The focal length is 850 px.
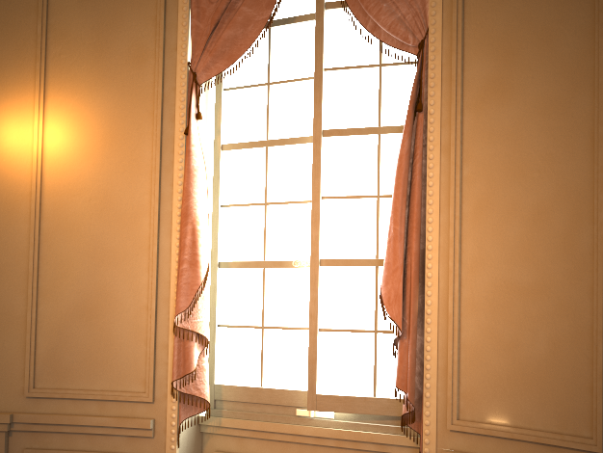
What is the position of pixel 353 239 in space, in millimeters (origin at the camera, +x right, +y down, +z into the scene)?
(243, 62, 4031)

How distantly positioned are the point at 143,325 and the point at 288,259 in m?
0.81

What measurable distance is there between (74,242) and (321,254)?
1.32 m

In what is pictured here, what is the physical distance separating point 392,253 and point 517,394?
792 millimetres

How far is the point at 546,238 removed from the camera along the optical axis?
10.6 ft

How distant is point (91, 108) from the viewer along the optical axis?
4.50 metres

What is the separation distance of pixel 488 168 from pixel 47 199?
2318mm

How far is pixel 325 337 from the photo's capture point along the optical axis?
13.2 feet

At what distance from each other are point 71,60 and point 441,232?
221 cm

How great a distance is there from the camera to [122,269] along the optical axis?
4.37 metres

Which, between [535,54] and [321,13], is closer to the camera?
[535,54]

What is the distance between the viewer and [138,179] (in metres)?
4.40

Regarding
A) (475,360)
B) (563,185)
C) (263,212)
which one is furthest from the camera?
(263,212)

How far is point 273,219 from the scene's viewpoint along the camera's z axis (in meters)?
4.36

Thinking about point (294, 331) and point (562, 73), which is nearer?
point (562, 73)

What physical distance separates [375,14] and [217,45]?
0.86 meters

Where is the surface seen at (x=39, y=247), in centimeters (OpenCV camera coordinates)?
(-137, 11, 445)

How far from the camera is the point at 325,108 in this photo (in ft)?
13.6

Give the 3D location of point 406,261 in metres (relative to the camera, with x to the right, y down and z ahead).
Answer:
(0.45, 0.15, 3.66)

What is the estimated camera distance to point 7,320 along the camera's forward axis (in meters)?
4.43

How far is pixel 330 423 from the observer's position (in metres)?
4.05

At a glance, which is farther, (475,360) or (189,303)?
(189,303)

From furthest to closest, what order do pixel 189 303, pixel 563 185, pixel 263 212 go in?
1. pixel 263 212
2. pixel 189 303
3. pixel 563 185
